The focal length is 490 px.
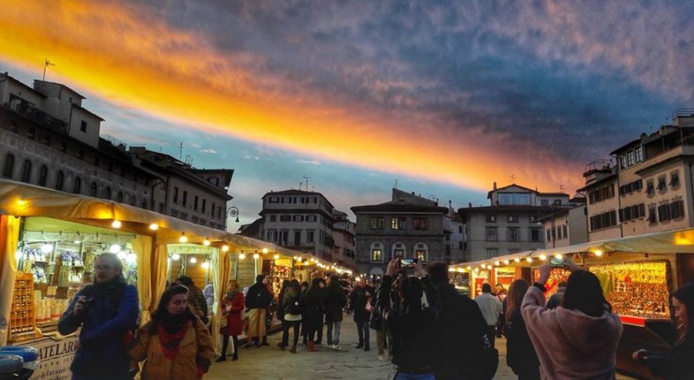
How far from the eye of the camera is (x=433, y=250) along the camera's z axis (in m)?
57.3

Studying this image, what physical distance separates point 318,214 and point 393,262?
60632 mm

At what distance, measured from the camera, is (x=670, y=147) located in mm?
30422

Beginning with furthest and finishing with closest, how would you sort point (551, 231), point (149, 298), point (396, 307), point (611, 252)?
point (551, 231), point (611, 252), point (149, 298), point (396, 307)

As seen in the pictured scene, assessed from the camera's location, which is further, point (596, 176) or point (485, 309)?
point (596, 176)

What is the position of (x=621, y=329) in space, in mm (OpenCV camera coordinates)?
(1608, 816, 2852)

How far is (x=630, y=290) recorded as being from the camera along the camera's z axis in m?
12.0

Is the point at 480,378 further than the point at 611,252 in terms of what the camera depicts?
No

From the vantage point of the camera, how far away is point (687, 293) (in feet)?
10.5

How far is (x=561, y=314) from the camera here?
2.81 metres

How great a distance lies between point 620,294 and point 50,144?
2879cm

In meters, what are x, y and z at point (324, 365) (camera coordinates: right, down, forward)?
(-0.47, 3.68, 10.21)

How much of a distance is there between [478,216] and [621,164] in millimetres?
22879

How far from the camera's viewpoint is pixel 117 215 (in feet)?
23.8

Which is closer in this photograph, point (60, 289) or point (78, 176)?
point (60, 289)

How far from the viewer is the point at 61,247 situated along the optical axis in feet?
30.9

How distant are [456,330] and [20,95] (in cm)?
3157

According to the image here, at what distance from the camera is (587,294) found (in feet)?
9.21

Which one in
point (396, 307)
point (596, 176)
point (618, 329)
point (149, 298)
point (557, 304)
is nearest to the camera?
point (618, 329)

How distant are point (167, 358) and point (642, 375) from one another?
8.64 m

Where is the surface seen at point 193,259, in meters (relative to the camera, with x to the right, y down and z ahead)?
(-4.88, 2.21, 15.48)

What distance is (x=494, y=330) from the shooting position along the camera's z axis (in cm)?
883

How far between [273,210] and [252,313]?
51910mm
